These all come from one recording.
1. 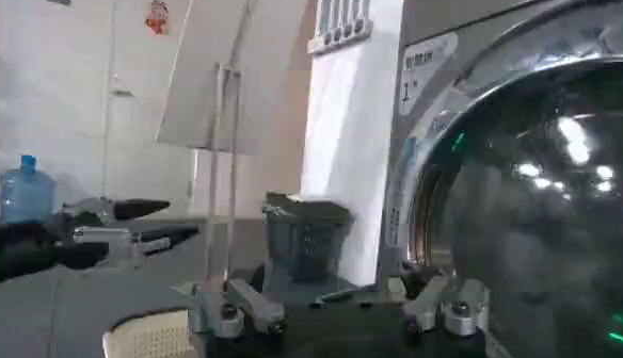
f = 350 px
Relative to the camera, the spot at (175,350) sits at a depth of 3.0 ft.
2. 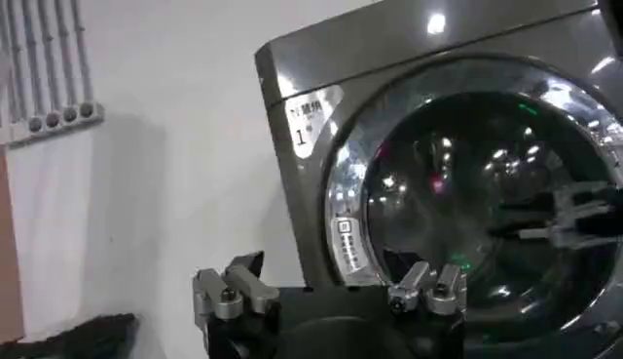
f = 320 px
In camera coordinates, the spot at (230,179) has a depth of 4.9 ft.
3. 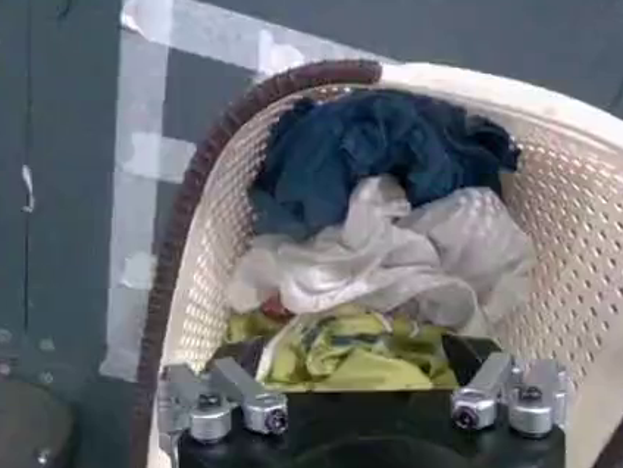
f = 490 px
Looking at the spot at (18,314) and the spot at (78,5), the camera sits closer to the spot at (78,5).
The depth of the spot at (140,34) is 1.7 ft.
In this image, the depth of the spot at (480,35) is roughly 1.7 ft.
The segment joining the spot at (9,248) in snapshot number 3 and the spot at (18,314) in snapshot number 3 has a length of 0.3 ft.
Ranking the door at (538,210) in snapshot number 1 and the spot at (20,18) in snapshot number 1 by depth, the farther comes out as the spot at (20,18) in snapshot number 1.
